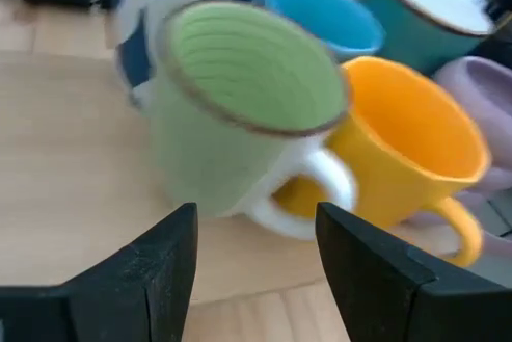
**Question:** If you read the image row by row starting at the top edge, which of the green mug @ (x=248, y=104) or the handle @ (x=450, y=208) comes up first?
**Answer:** The green mug

**Question:** Turn the image upside down: which of the handle or the green mug would now appear lower?
**Answer:** The green mug

**Question:** Would pulling the handle to the left bring it closer to the centre of the photo?
**Answer:** Yes

**Question:** Suppose the handle and the green mug trade spots. Would the handle then be the one farther left in the image?
**Answer:** Yes

